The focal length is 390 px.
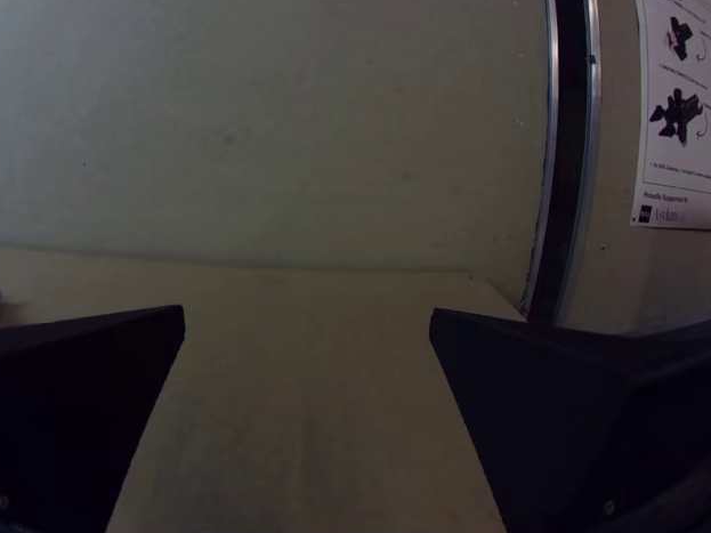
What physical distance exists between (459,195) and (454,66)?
19.1 cm

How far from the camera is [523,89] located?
0.52m

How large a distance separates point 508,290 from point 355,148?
13.61 inches

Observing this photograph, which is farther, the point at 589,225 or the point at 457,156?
the point at 589,225

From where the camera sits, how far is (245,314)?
16.53 inches

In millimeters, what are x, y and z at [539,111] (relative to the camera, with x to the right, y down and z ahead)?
(296, -232, 534)

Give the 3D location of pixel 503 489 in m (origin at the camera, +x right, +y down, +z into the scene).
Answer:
(0.035, 0.052, 0.076)

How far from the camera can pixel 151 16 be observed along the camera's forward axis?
434 millimetres

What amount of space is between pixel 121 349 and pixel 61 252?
0.61 meters

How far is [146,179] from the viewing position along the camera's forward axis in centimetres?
51.7

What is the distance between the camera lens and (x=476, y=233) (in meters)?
0.59

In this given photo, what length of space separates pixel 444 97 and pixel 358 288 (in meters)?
0.29

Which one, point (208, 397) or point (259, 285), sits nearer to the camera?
point (208, 397)

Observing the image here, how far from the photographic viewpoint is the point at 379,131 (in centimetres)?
52.5

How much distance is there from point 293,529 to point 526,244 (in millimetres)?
555

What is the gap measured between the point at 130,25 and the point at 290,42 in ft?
0.84

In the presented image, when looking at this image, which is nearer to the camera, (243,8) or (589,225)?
(243,8)

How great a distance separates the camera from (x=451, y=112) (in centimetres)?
52.5

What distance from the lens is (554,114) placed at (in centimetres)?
53.1

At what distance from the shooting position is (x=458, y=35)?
0.49 meters

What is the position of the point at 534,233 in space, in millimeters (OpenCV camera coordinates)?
(298, -47, 601)
